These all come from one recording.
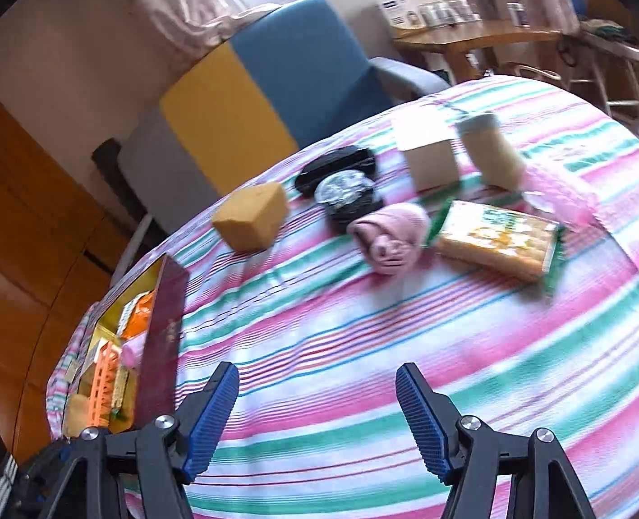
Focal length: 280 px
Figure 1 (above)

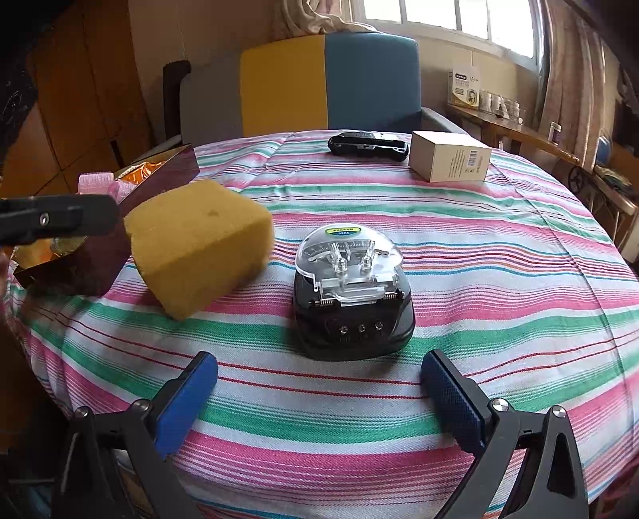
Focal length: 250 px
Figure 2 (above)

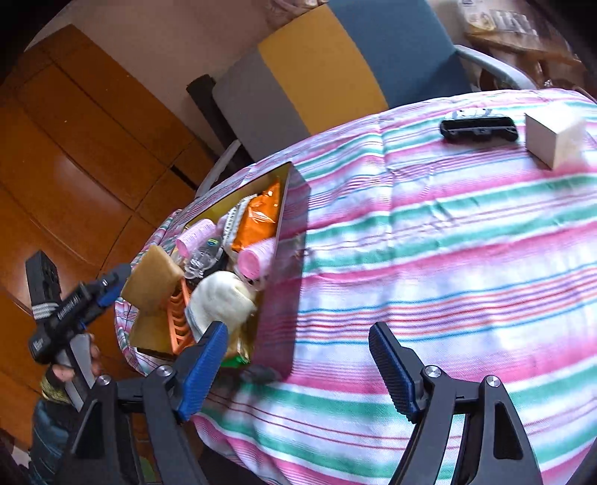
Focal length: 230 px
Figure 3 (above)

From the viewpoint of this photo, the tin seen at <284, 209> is 23.2 cm away.
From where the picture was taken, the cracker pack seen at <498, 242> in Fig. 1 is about 15.9 cm away.
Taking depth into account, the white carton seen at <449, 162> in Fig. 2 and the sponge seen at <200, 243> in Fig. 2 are 25.6 cm apart.
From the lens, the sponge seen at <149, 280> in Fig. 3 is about 23.1 cm away.
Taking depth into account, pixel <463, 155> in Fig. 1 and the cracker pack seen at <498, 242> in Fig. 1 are 14.4 cm apart.
